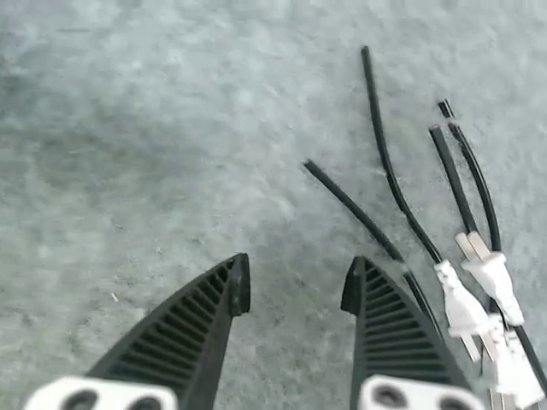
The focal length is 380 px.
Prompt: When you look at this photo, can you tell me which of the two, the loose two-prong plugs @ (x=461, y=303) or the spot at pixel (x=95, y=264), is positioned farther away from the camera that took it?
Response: The loose two-prong plugs @ (x=461, y=303), I'd say.

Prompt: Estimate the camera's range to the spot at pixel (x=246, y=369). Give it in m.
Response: Roughly 0.180 m from the viewpoint.

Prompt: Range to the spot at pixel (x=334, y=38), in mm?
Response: It's 213 mm away.

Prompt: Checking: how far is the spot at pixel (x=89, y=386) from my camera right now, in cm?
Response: Depth: 7.2 cm.

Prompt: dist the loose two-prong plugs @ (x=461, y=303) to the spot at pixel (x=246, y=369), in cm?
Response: 11.6 cm or so.

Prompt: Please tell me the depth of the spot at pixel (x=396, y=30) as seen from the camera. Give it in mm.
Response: Looks like 226 mm.

